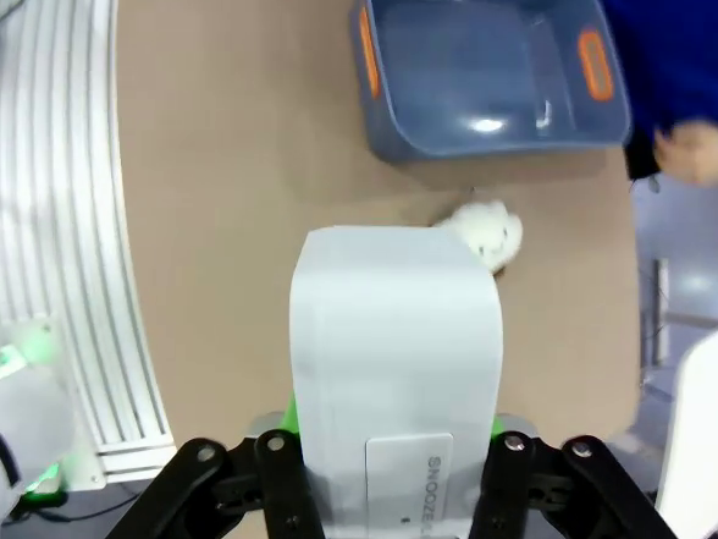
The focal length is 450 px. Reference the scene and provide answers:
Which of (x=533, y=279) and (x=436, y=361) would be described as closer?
(x=436, y=361)

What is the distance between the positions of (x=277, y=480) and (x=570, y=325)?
420 millimetres

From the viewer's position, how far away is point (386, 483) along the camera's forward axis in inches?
3.93

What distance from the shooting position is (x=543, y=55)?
1.460 ft

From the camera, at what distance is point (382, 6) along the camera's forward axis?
424 mm

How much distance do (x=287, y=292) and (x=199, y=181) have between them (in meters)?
0.138

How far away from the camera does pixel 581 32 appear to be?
15.81 inches

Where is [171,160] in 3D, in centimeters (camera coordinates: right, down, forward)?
(-18.4, -10.7, 40.4)

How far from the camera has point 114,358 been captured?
0.496 metres

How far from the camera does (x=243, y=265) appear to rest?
1.352ft

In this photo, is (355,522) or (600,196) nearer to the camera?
(355,522)

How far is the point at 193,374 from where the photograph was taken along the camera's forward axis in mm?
399

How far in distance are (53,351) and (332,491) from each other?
1.725 ft

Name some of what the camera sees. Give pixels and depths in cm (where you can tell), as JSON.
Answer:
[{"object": "empty tub", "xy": [507, 142]}, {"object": "plush toy", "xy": [485, 230], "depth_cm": 38.9}, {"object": "held digital clock", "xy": [397, 353], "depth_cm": 9.1}]

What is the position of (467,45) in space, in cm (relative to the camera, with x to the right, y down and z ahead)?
(11.8, -24.6, 43.9)

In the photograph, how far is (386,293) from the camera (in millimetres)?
90
